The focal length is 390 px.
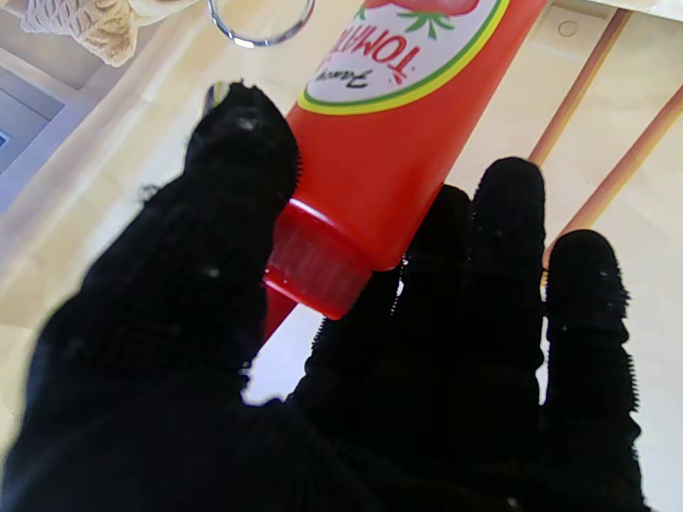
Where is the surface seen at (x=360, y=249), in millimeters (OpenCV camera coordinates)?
(5, -2, 100)

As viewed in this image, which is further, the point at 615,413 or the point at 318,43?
the point at 318,43

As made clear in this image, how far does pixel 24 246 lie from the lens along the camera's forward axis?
0.35m

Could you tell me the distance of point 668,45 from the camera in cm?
24.6

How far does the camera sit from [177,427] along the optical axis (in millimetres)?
51

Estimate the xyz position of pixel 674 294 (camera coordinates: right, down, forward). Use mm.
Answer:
(198, 23, 210)

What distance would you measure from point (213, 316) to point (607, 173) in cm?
28.0

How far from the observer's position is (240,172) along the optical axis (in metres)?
0.07

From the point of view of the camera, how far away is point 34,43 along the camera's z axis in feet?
1.46

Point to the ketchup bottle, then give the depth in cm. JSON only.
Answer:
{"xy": [387, 149], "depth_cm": 10.5}

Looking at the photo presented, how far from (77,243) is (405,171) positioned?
0.33 metres

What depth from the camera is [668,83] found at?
0.24m

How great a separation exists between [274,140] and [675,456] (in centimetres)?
25.6

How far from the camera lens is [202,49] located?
0.37 m

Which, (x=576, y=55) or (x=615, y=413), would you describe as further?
(x=576, y=55)

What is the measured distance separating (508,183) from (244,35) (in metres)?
0.35

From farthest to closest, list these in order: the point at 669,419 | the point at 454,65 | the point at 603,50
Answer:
the point at 603,50 → the point at 669,419 → the point at 454,65

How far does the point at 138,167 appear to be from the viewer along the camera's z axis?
1.144 feet
